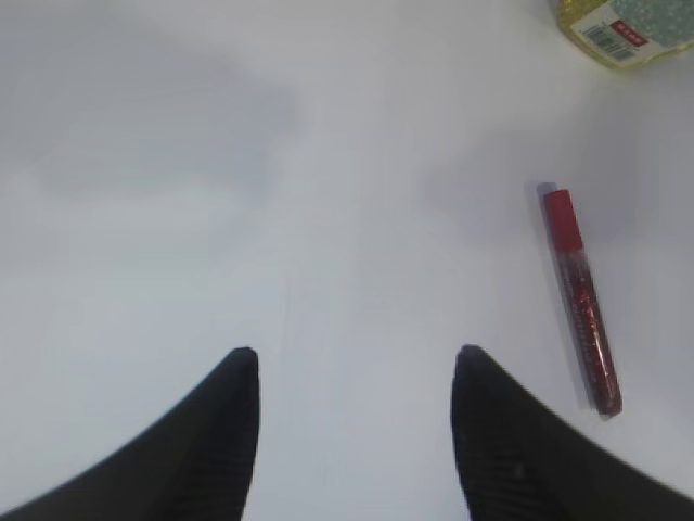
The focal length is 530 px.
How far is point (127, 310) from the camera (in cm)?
26.4
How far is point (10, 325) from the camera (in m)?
0.257
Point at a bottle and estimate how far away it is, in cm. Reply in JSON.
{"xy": [625, 33], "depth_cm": 25.8}
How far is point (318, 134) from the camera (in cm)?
27.4
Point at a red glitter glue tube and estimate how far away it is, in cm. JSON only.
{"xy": [579, 290], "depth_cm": 28.4}
